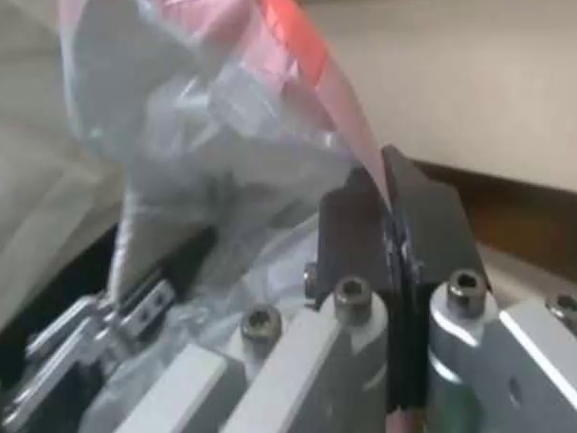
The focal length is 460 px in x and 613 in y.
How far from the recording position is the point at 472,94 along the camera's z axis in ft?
1.180

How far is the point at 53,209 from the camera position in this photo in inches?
14.50

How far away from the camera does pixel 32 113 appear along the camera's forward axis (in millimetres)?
333

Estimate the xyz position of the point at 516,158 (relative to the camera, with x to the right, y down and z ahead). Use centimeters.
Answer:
(18.9, -3.6, 36.0)

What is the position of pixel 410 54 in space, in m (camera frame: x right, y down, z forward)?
(0.107, -0.107, 0.387)

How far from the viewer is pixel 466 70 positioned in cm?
35.2

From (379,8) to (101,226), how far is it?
0.278m

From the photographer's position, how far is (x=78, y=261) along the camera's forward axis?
0.402 m

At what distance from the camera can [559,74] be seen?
297 millimetres

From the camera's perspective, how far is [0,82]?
31.1cm

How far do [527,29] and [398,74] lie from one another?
0.422 feet

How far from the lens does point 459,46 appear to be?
0.346m

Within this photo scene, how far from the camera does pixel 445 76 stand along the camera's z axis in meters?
0.370

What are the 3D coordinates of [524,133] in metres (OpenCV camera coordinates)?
(0.187, -0.049, 0.342)

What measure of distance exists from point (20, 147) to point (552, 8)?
370 mm

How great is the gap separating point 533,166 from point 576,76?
74 millimetres

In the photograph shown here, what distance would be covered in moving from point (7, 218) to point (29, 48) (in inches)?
3.73
